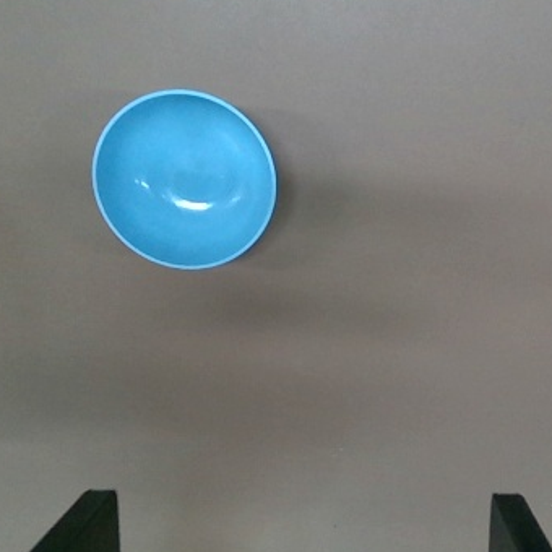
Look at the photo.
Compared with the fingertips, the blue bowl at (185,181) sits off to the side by 118 millimeters left.
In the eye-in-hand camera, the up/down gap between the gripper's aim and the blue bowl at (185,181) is 102 millimeters up.
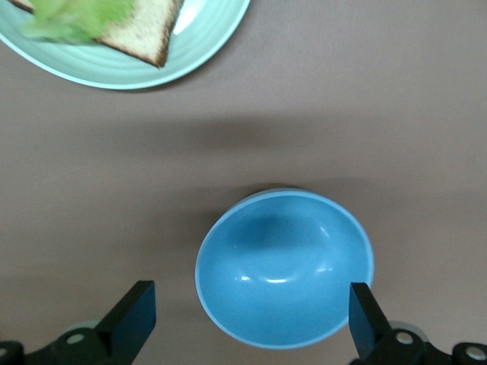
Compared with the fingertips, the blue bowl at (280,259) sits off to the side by 16 millimeters right.
